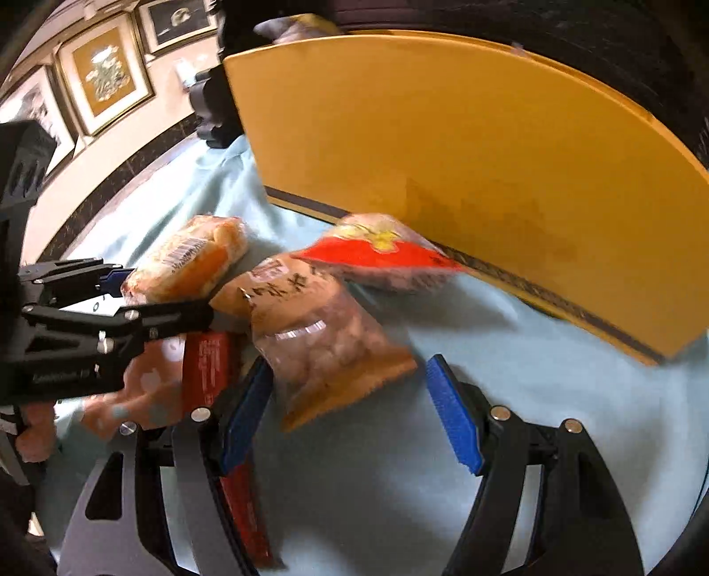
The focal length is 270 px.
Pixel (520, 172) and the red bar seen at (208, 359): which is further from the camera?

It's the red bar seen at (208, 359).

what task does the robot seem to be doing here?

picking up packaged snacks

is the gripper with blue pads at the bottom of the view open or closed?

open

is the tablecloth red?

No, it's light blue.

